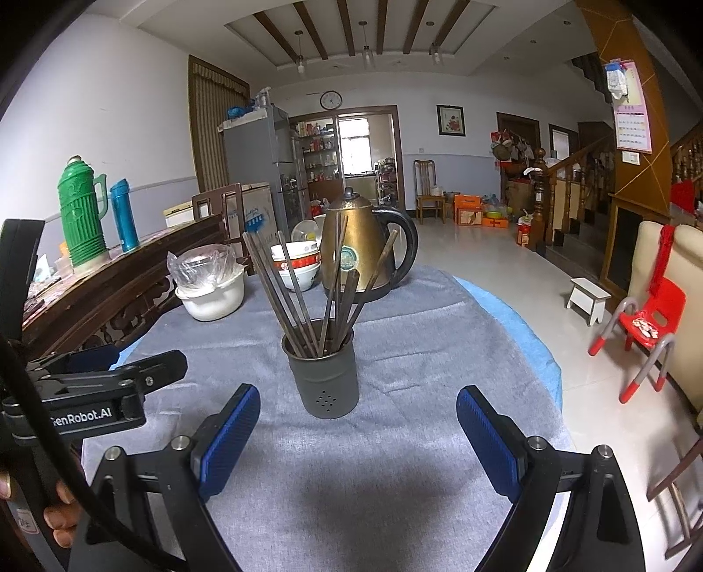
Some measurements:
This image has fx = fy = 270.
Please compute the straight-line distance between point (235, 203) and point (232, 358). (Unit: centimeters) Roughly 142.0 centimeters
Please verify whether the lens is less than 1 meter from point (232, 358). Yes
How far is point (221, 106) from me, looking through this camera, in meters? Roughly 2.176 meters
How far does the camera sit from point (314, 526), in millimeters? Roughly 192 millimeters
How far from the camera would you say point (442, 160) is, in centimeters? Roughly 387.9 centimeters
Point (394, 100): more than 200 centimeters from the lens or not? Yes
